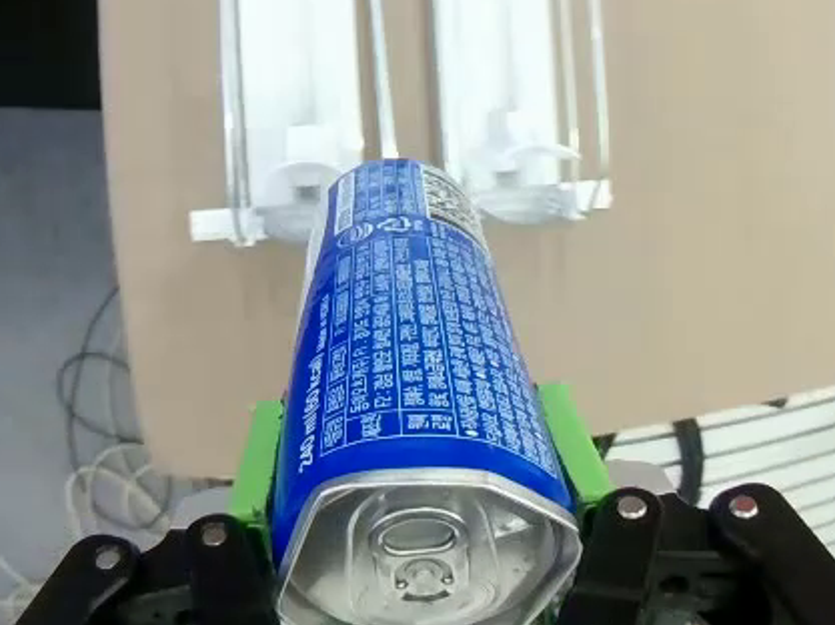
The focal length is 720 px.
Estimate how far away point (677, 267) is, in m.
0.45
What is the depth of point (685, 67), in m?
0.43
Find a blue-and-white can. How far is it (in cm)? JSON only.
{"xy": [427, 533], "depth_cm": 11.3}
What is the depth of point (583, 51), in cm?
42.2
